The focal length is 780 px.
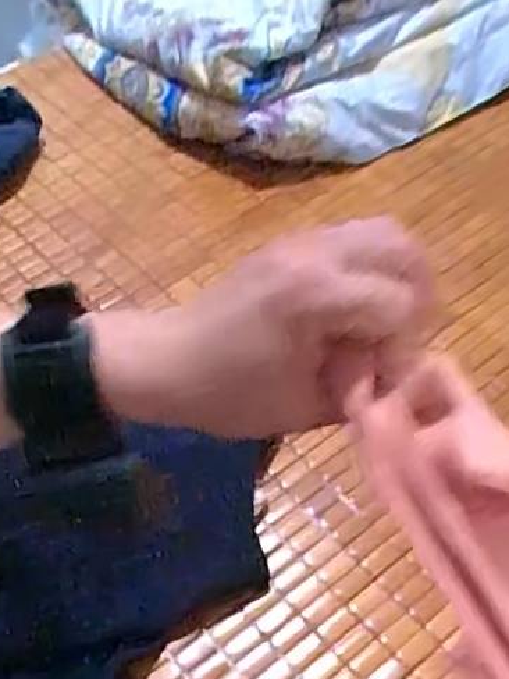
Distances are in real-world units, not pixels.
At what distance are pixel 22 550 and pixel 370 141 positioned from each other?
658mm

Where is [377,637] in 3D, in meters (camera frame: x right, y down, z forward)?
(0.101, 0.245, 0.615)

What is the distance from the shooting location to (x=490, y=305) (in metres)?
0.85

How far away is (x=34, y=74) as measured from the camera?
3.755 ft

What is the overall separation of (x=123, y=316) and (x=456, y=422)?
0.13m

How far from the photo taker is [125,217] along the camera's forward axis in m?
0.97

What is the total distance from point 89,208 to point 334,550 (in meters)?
0.54

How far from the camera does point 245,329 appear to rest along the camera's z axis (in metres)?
0.28

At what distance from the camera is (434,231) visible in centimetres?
93.5

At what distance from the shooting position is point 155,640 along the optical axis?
600mm

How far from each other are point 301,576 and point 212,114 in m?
0.58

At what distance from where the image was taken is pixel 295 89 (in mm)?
978

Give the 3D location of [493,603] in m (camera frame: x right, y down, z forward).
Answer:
(0.076, 0.084, 0.240)

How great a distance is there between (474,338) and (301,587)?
33.0 cm

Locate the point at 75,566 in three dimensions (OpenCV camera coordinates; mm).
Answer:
(-140, 178, 592)

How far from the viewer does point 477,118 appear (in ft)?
3.49

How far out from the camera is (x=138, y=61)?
3.545 ft
